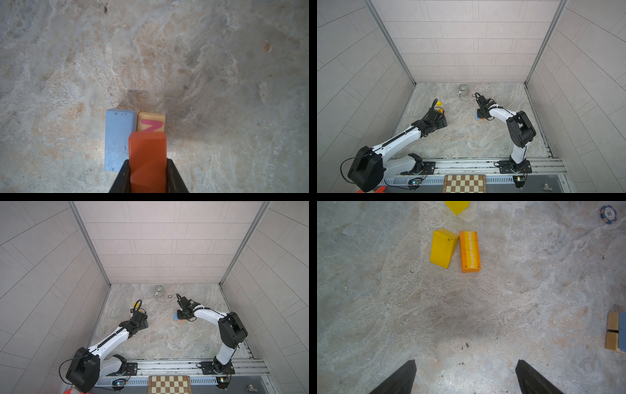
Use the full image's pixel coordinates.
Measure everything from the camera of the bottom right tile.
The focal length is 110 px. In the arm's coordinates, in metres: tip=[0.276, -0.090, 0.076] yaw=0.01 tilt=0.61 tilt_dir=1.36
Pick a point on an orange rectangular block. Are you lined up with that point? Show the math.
Orange rectangular block: at (470, 251)
Spot straight below the gripper: (458, 346)
Error right in the image ≈ 0.016 m
Error up in the image ≈ 0.135 m
Image right, in the arm's axes = (cos(yaw), sin(yaw)) = (cos(0.01), sin(0.01)) = (1.000, 0.010)
Image up, in the arm's axes = (-sin(yaw), cos(yaw)) = (-0.010, 1.000)
Move = error right · image right + error up · image up = 0.016 · (1.000, 0.010) + 0.135 · (-0.010, 1.000) = (0.015, 0.135) m
Goal = tip + move = (0.276, -0.090) + (0.015, 0.135) = (0.291, 0.045) m
Length of the move = √(0.015² + 0.135²) = 0.136 m
Lined up (within 0.02 m)? 0.136 ≥ 0.02, so no
